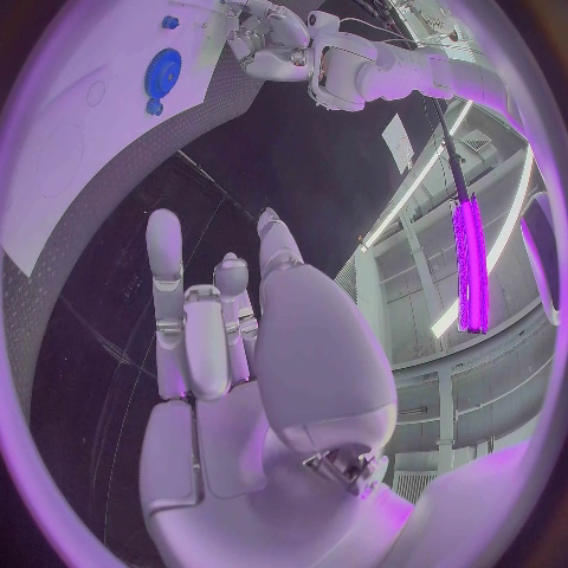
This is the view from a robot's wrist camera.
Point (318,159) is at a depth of 80.2 centimetres.
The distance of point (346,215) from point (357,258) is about 140.3 centimetres.
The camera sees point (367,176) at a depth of 84.9 centimetres.
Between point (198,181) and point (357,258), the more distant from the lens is point (357,258).
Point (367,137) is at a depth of 73.4 centimetres.
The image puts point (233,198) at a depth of 89.0 centimetres.
